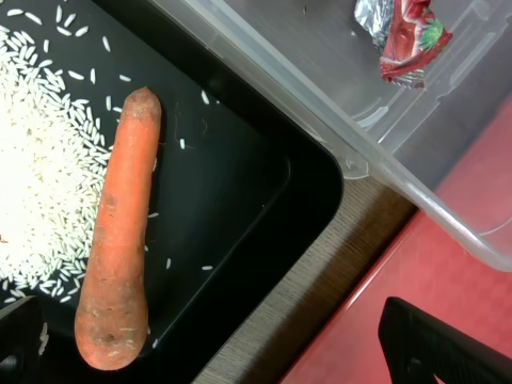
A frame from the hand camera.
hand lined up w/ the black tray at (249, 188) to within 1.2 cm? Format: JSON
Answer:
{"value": false}
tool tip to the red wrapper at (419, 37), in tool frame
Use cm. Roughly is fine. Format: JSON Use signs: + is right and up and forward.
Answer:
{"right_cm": 9, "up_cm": 7, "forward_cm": 10}
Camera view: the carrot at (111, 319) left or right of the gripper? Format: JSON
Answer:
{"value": "left"}
